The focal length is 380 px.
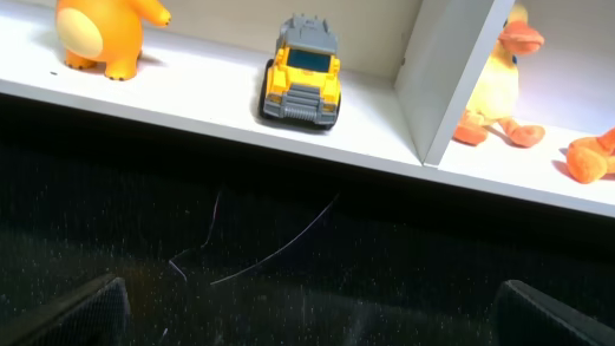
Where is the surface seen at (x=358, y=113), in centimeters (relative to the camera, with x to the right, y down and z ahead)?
(4.7, -5.5, 36.5)

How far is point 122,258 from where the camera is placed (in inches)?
11.11

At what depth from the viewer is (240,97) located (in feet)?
1.12

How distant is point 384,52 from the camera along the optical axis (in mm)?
445

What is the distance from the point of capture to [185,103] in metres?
0.31

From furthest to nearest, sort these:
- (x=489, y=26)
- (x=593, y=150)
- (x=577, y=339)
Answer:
1. (x=593, y=150)
2. (x=489, y=26)
3. (x=577, y=339)

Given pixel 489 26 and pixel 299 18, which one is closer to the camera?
pixel 489 26

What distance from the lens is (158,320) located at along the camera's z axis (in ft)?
0.81

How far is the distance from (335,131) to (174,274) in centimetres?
17.3

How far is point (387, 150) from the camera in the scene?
316 mm

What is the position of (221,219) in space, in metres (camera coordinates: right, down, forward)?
(-0.079, 0.042, 0.343)

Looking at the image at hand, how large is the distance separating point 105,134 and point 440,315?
0.38 m

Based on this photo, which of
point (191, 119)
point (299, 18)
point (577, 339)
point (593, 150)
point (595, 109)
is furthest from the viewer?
point (595, 109)

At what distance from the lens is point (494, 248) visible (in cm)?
39.9

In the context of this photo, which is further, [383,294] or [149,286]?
[383,294]

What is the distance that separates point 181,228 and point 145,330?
10.0 centimetres

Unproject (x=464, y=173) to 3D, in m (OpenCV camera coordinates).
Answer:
(0.127, 0.000, 0.317)

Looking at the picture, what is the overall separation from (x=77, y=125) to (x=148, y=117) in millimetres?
179

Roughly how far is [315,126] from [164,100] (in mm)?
125

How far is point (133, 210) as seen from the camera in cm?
32.7

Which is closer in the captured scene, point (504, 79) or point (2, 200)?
point (2, 200)

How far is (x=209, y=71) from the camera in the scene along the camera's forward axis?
374 millimetres

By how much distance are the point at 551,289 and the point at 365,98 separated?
0.829 feet
